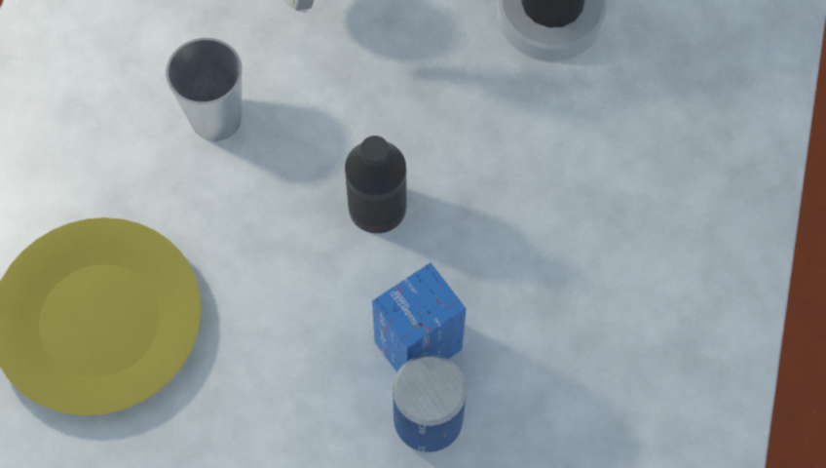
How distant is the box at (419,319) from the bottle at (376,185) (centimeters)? 16 centimetres.
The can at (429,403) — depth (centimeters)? 146 centimetres.
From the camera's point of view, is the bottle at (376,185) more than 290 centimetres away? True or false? False.
